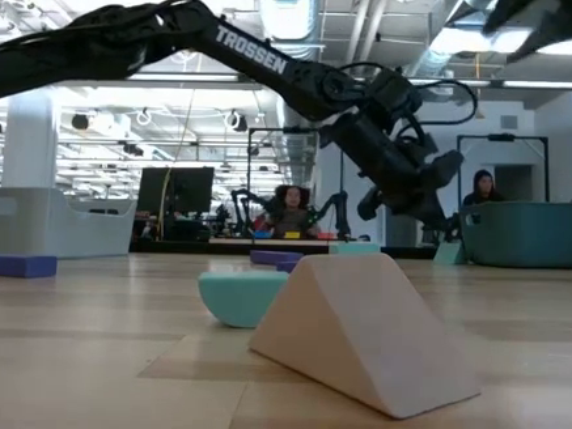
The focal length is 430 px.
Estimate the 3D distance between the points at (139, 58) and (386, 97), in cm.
31.1
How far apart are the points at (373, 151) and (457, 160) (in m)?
0.104
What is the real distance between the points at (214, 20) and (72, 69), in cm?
16.5
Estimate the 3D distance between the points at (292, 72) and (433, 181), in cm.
21.6
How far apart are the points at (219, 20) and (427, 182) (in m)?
0.312
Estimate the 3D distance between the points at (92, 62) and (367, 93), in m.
0.319
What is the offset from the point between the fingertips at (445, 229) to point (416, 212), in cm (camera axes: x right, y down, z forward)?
-4.8, -2.5, -2.8
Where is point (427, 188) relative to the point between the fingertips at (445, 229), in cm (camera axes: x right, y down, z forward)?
-5.0, -5.6, -8.0
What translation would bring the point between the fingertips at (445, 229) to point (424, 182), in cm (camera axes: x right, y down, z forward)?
-5.4, -6.4, -8.3
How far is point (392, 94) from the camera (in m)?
0.572
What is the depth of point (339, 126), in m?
0.551
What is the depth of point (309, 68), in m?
0.528
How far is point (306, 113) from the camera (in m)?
0.569
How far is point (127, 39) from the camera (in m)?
0.443
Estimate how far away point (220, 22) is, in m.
0.503
